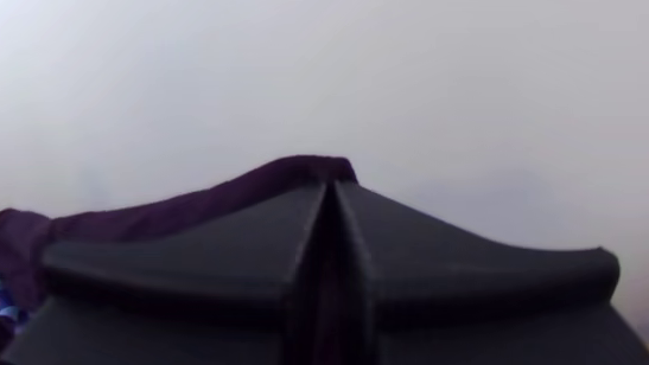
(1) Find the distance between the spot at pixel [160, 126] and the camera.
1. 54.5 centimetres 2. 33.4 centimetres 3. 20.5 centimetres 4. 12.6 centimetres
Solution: 1
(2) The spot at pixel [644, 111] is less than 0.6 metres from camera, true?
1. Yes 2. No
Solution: 1
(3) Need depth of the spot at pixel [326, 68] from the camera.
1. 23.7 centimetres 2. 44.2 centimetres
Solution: 2
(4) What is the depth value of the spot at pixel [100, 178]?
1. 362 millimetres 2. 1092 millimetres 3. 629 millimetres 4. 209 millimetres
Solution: 3
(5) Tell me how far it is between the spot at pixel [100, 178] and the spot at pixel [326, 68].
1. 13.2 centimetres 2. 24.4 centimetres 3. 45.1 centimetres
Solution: 3
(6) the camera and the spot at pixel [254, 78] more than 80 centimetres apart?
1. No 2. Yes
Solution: 1
